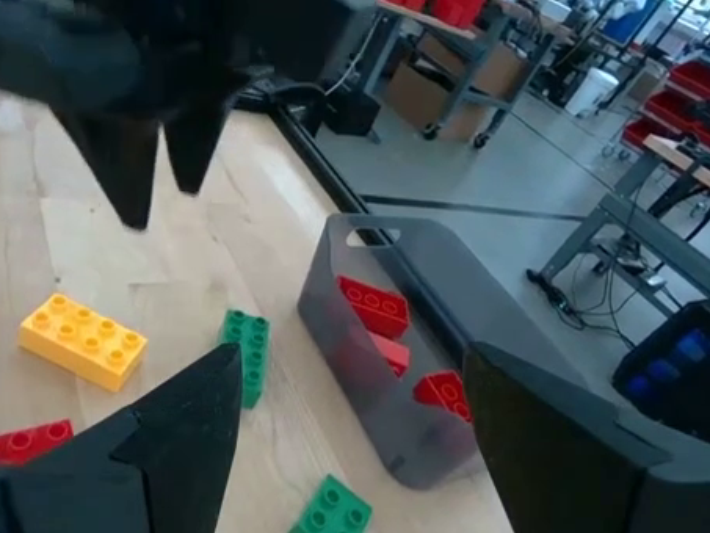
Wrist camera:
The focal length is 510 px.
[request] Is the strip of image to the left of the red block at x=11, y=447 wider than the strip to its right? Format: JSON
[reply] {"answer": "no"}
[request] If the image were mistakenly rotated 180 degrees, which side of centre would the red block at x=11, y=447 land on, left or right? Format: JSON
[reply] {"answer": "right"}
